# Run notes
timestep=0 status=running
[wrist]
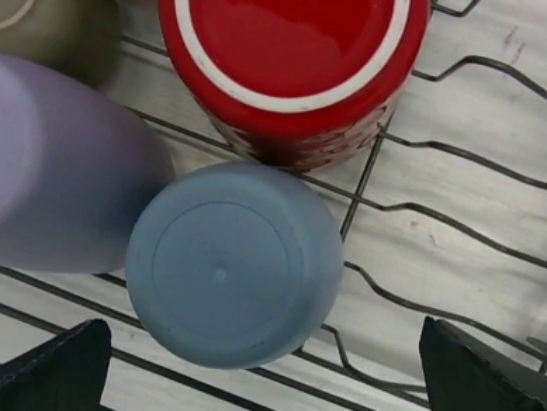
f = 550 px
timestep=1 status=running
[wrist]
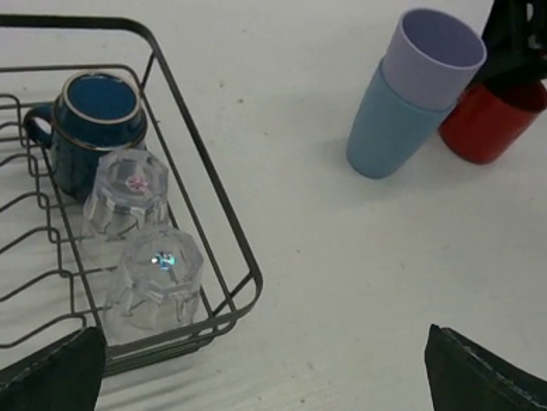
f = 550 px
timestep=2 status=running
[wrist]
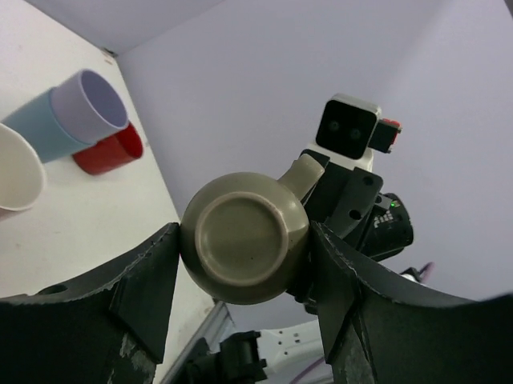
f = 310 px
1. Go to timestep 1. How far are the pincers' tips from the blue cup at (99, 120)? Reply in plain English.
The straight-line distance between the gripper tips and the blue cup at (99, 120) is 10.4 inches.
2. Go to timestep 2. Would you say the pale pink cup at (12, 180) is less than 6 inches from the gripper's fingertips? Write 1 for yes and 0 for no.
0
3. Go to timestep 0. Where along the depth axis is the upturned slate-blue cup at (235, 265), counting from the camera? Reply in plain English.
The z-distance from the camera to the upturned slate-blue cup at (235, 265) is 6.1 inches.
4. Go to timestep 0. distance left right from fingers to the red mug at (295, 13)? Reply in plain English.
The left/right gap between the gripper fingers and the red mug at (295, 13) measures 0.4 inches right.
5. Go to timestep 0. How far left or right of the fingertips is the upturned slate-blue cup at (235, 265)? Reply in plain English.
For the fingers to line up with the upturned slate-blue cup at (235, 265), the hand should shift 0.3 inches left.
